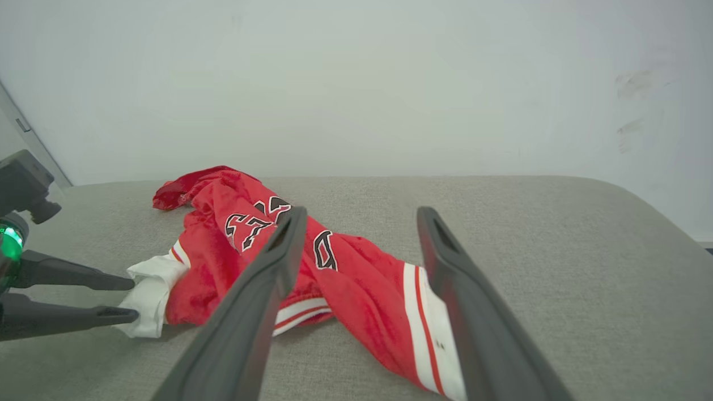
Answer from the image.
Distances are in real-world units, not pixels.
The vector from point [121, 22] to point [549, 69] has a length of 32.3 inches.
Depth-wise, of point [519, 144] and point [433, 250], the nearer is point [433, 250].
Of point [610, 288] and point [635, 119], the more distant from the viewpoint is point [635, 119].
The camera is separated from point [549, 69] by 19.1 inches.
The z-distance from the camera to point [121, 22] is 20.4 inches.
